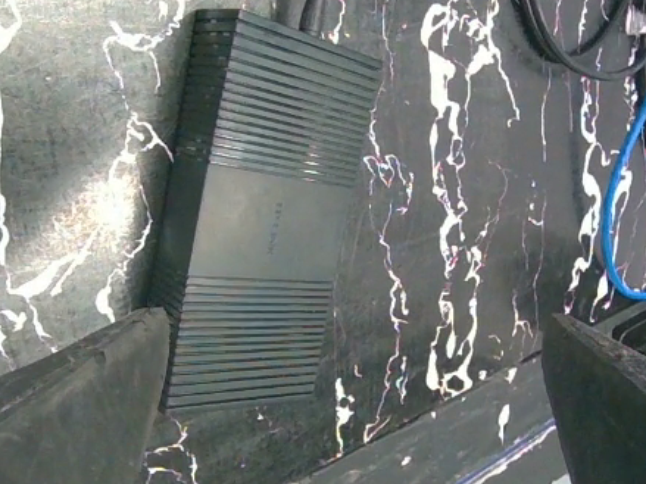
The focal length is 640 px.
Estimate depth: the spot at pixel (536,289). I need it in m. 0.397
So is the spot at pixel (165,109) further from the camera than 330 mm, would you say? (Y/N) N
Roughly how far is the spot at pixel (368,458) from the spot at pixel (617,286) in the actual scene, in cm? 24.2
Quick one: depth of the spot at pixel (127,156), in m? 0.221
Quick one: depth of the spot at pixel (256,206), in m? 0.226
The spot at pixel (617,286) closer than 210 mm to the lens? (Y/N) N
